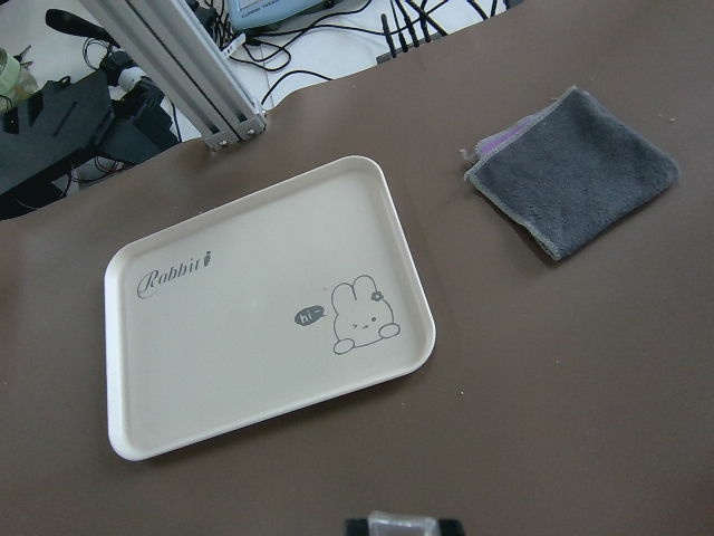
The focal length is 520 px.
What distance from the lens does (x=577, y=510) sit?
0.34m

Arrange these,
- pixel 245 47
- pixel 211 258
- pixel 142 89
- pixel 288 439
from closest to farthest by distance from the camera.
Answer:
pixel 288 439 → pixel 211 258 → pixel 142 89 → pixel 245 47

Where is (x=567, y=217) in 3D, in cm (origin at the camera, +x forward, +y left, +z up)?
(41.2, -16.7, 3.9)

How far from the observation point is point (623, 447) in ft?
1.15

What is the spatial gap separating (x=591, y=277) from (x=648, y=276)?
0.04m

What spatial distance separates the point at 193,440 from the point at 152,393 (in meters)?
0.07

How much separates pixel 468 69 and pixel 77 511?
21.58 inches

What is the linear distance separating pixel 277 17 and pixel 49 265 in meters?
0.46

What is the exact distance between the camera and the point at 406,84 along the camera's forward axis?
0.53m

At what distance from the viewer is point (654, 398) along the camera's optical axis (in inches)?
14.07

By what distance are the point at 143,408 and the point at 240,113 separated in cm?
30.2

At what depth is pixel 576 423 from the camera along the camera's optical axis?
366 mm

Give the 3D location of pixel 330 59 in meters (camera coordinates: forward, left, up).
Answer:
(0.717, 0.038, 0.287)

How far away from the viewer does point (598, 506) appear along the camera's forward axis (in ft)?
1.12

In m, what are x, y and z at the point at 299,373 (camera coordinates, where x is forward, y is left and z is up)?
(0.440, 0.050, -0.091)

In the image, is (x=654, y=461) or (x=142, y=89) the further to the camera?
(x=142, y=89)

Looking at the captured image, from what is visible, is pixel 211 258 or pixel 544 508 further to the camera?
pixel 211 258

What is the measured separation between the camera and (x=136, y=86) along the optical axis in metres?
0.69

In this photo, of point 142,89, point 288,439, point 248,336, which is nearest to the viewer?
point 288,439

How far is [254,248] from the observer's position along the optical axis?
504 mm

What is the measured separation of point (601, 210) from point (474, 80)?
188mm

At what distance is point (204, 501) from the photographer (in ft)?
1.39

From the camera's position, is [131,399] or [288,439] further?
[131,399]
